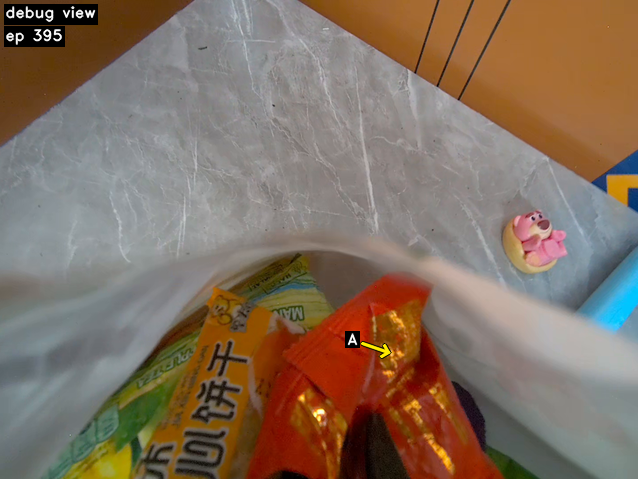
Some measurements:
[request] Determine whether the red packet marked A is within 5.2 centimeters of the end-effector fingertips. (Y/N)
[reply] Y.
